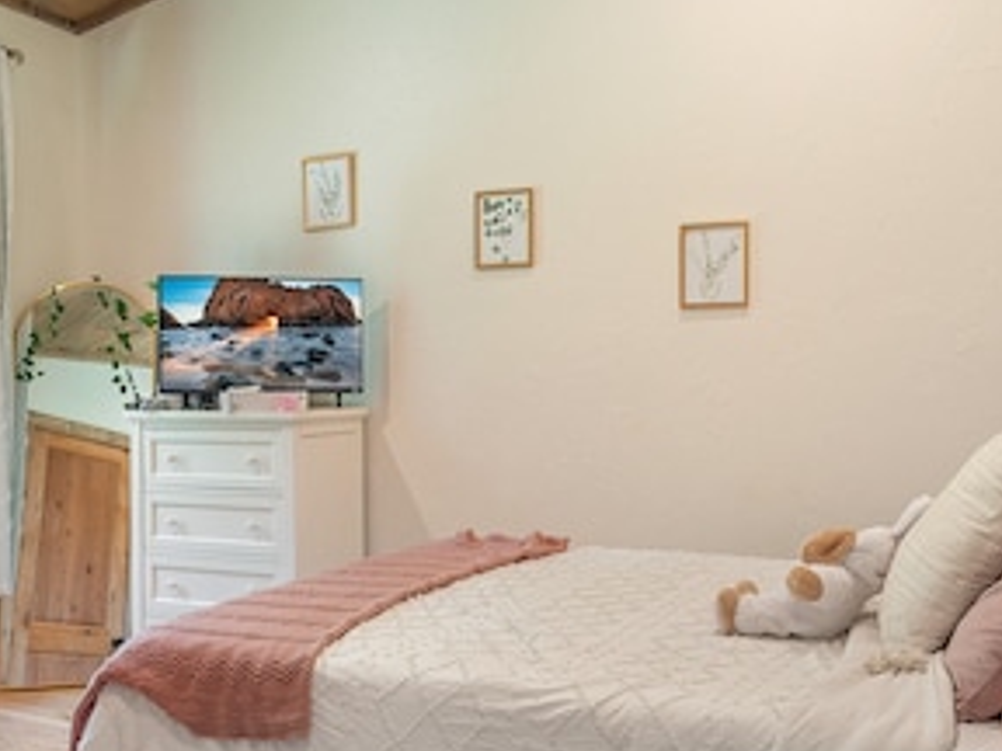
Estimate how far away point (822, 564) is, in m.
1.91
